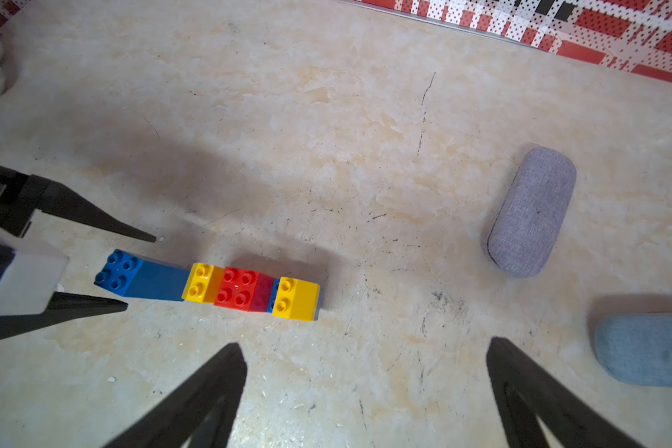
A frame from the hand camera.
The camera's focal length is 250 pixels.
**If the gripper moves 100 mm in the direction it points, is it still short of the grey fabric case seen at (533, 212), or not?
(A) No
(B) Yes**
(B)

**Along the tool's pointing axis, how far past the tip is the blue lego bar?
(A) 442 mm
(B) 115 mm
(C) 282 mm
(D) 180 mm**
(B)

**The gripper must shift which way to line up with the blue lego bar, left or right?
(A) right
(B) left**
(B)

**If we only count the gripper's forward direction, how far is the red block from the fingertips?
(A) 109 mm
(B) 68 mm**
(A)

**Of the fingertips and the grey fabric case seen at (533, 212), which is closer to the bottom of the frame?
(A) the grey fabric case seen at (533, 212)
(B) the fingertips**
(B)

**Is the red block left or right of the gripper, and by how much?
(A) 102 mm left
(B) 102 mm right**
(A)

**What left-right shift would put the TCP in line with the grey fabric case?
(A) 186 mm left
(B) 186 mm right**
(B)

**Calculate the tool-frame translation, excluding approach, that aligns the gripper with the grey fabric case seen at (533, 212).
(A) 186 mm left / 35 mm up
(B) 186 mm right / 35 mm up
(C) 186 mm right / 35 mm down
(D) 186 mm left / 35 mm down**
(C)

